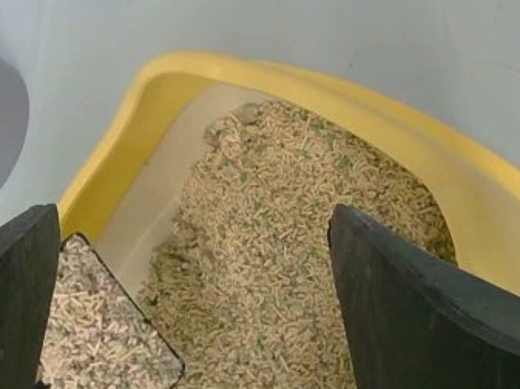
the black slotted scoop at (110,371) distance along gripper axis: 0.016 metres
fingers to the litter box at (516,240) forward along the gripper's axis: 0.053 metres
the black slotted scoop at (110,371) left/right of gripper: Left
